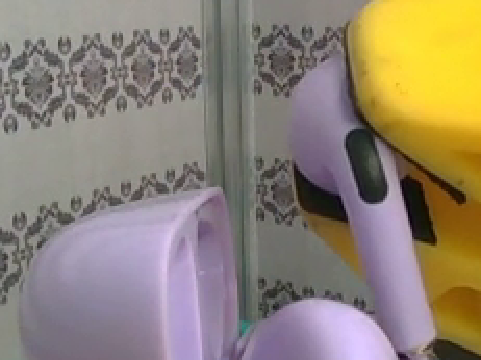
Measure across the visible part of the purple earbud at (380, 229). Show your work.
Actual span ~ 3.0 cm
Opposite edges: (302, 80), (435, 333)
Span in the image = sqrt((435 - 302)**2 + (333 - 80)**2) = 286 px
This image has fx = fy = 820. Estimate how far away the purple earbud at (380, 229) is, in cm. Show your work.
Depth = focal length * actual span / span in the image = 820 * 3.0 / 286 = 8.6 cm
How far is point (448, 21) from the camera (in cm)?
8.4
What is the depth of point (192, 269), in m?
0.07
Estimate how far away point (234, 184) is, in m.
0.85
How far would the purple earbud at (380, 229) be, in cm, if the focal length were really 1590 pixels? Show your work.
Depth = focal length * actual span / span in the image = 1590 * 3.0 / 286 = 16.7 cm
